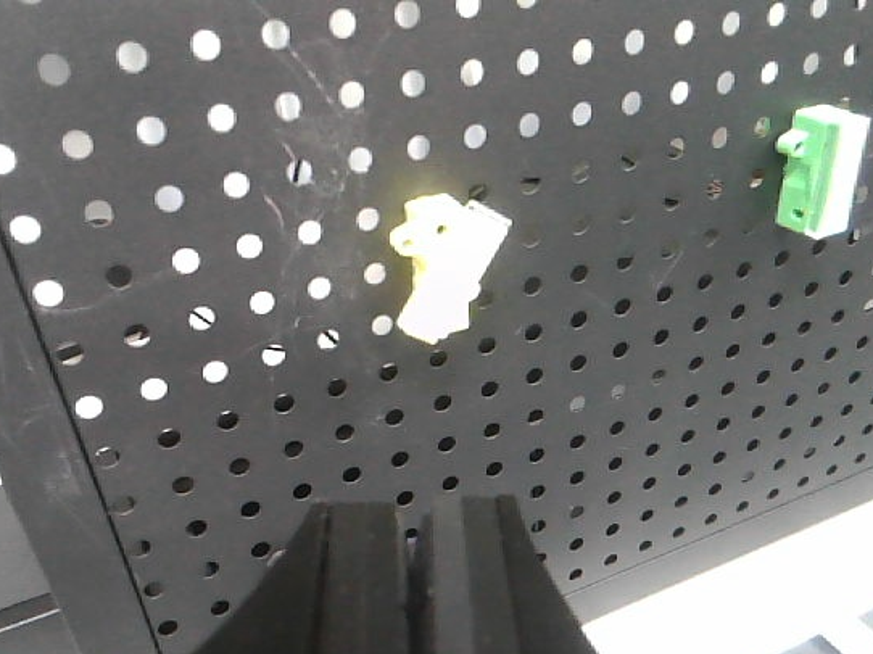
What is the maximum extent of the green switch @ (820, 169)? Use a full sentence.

The physical length of the green switch @ (820, 169) comes to roughly 0.038m.

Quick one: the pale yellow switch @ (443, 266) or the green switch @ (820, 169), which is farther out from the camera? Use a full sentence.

Depth comparison of the green switch @ (820, 169) and the pale yellow switch @ (443, 266): the farther is the green switch.

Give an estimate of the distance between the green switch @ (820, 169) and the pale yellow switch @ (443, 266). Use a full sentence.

distance from the green switch @ (820, 169) to the pale yellow switch @ (443, 266) is roughly 0.121m

